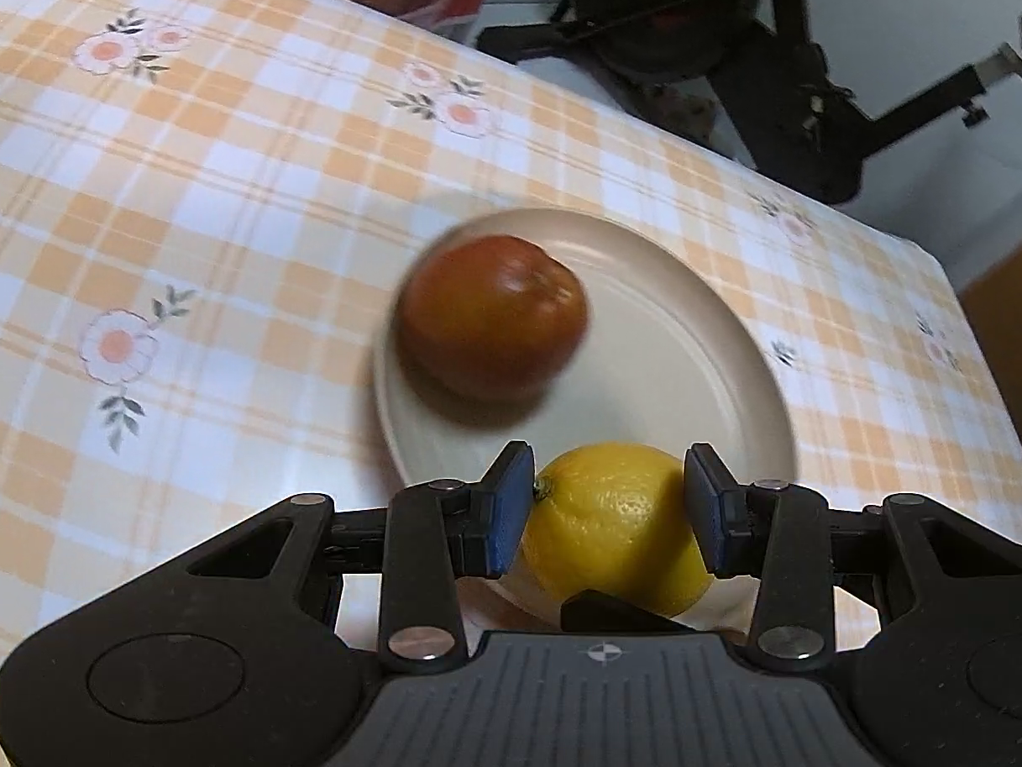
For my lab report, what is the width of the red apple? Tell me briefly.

Around 0.064 metres across.

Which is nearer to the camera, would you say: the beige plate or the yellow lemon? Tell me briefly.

Going with the yellow lemon.

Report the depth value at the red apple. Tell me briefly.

Somewhere near 0.208 metres.

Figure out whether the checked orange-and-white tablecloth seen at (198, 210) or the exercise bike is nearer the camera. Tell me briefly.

That's the checked orange-and-white tablecloth.

